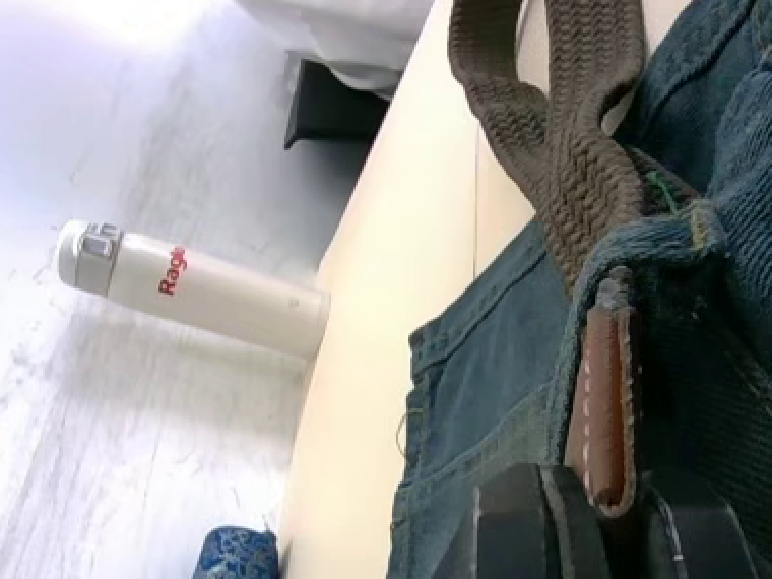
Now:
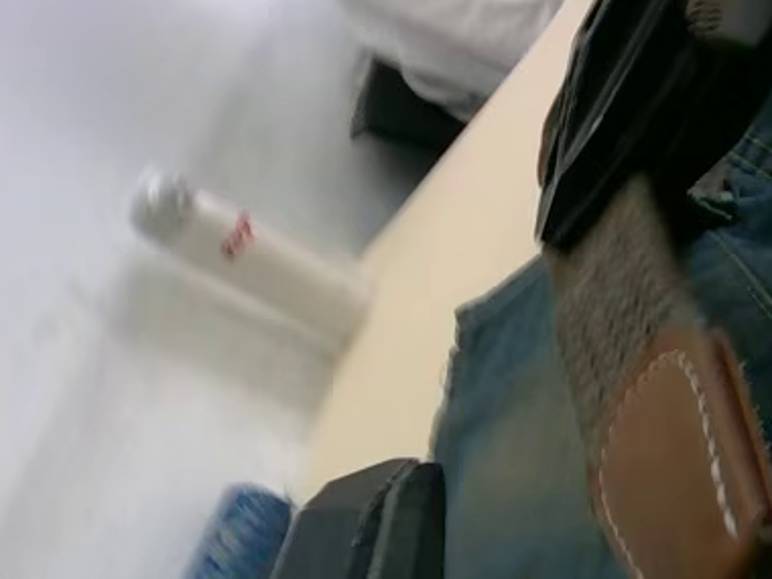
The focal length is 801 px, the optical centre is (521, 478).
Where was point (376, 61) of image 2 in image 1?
[306, 63]
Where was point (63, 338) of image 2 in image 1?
[17, 409]
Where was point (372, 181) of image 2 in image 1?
[316, 187]
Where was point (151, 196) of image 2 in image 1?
[75, 248]
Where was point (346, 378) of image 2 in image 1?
[314, 396]
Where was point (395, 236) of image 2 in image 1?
[343, 239]
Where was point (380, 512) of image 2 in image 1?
on the gripper
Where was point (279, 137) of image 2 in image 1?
[212, 161]
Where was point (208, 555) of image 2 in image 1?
out of view
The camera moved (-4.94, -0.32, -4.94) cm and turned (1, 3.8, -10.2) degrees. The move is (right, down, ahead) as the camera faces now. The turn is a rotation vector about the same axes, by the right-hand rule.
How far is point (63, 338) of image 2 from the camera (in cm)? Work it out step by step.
Same point in image 1: (17, 409)
Lens distortion: small
With the camera's turn undone = (17, 409) rotated by (-1, -3.8, 10.2) degrees = (-39, 323)
Parallax in x = -39 - 63 = -102 px
Pixels from centre = -39 - 521 = -560 px
Depth = (focal length * move right - pixels from centre * move ahead) / parallax = (801 * (-4.94) - (-560) * (-4.94)) / (-102) = (-3956.94 - 2766.4) / (-102) = -6723.34 / (-102) = 65.9 cm
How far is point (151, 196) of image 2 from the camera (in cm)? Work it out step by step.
Same point in image 1: (75, 248)
Lens distortion: small
With the camera's turn undone = (75, 248) rotated by (-1, -3.8, 10.2) degrees = (55, 172)
Parallax in x = 55 - 151 = -96 px
Pixels from centre = 55 - 521 = -466 px
Depth = (focal length * move right - pixels from centre * move ahead) / parallax = (801 * (-4.94) - (-466) * (-4.94)) / (-96) = (-3956.94 - 2302.04) / (-96) = -6258.98 / (-96) = 65.2 cm
